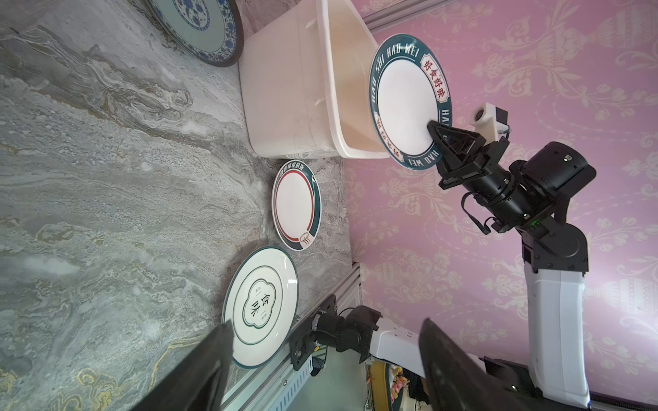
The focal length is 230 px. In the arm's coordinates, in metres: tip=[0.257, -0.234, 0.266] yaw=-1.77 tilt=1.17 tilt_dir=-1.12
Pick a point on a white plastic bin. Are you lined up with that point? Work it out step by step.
White plastic bin: at (307, 59)
Where the gripper would land if it went straight down: (78, 279)
Offset right in the picture ~ 0.152 m
Offset up in the picture ~ 0.254 m
Picture right, in the arm's axes = (cos(yaw), sin(yaw)) = (cos(-1.77), sin(-1.77)) = (-0.198, -0.980)
Picture up, in the arm's axes = (-sin(yaw), cos(yaw)) = (0.980, -0.198)
Move = offset right * picture right + offset up * picture up = 0.152 * (-0.198, -0.980) + 0.254 * (0.980, -0.198) = (0.219, -0.199) m
Goal = tip + move = (0.257, -0.234) + (0.219, -0.199) = (0.476, -0.433) m
Distance to move = sqrt(0.219**2 + (-0.199)**2) = 0.296 m
Lined up (within 0.02 m)? 0.296 >= 0.02, so no
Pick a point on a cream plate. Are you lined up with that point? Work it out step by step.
Cream plate: at (261, 300)
Where the gripper would land if it went straight down: (78, 279)
Offset right in the picture ~ 0.234 m
Offset up in the picture ~ -0.070 m
Picture right, in the arm's axes = (cos(yaw), sin(yaw)) = (cos(-1.77), sin(-1.77)) = (-0.198, -0.980)
Picture up, in the arm's axes = (-sin(yaw), cos(yaw)) = (0.980, -0.198)
Move = offset right * picture right + offset up * picture up = 0.234 * (-0.198, -0.980) + (-0.070) * (0.980, -0.198) = (-0.115, -0.215) m
Goal = tip + move = (0.257, -0.234) + (-0.115, -0.215) = (0.142, -0.449) m
Distance to move = sqrt((-0.115)**2 + (-0.215)**2) = 0.244 m
Lined up (within 0.02 m)? 0.244 >= 0.02, so no
